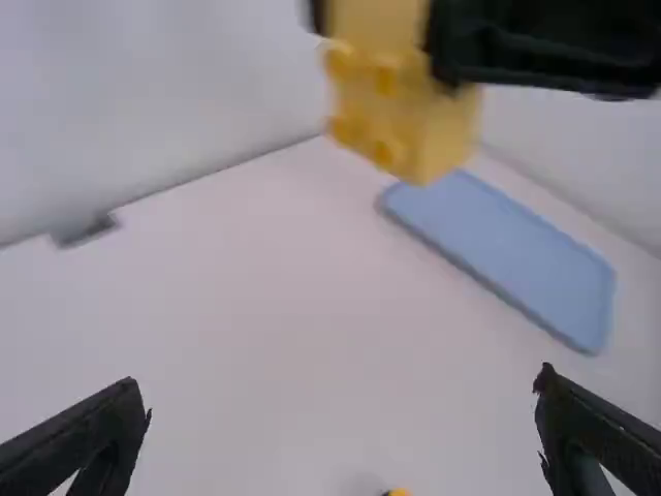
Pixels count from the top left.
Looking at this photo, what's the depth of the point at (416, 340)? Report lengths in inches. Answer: 18.1 inches
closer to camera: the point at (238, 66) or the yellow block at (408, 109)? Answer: the yellow block at (408, 109)
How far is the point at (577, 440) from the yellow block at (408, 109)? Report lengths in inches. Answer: 2.9 inches
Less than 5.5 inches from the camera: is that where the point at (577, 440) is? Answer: yes
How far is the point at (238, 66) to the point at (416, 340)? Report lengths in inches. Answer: 15.6 inches
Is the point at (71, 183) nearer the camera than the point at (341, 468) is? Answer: no
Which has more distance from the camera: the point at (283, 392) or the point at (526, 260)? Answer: the point at (526, 260)
